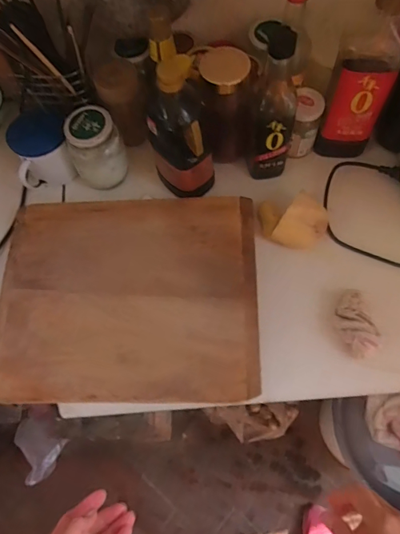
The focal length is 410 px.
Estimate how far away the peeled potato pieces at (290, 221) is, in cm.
62.9
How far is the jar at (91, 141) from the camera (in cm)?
64.9
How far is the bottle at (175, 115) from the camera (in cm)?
57.8
